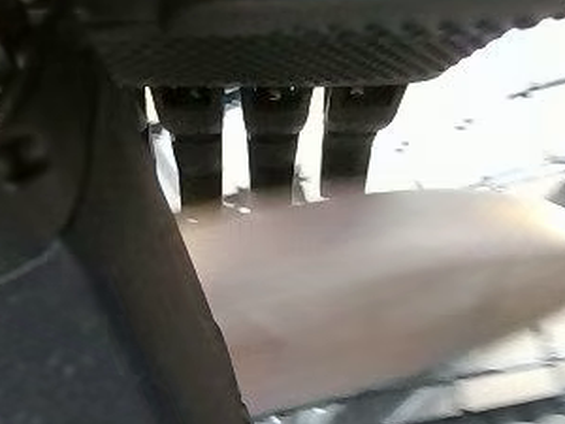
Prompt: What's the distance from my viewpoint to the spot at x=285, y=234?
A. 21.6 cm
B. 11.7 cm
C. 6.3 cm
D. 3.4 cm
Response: B. 11.7 cm

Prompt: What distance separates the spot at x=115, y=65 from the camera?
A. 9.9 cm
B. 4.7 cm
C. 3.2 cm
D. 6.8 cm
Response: D. 6.8 cm

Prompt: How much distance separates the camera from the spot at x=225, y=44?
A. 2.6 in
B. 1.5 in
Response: A. 2.6 in

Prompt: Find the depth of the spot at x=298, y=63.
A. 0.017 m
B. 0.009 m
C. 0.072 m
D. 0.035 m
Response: C. 0.072 m

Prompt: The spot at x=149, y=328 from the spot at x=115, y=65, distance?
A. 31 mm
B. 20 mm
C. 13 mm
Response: A. 31 mm

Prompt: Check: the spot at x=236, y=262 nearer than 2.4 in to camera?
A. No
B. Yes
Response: A. No

